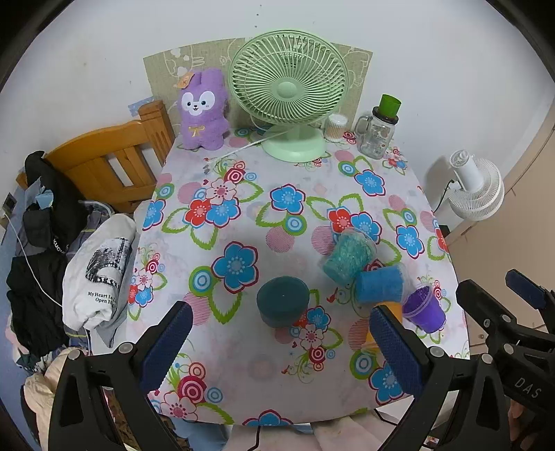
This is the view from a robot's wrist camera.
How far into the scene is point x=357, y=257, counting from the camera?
Approximately 325 millimeters.
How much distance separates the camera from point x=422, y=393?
Approximately 43 millimeters.
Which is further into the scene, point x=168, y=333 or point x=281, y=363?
Point x=281, y=363.
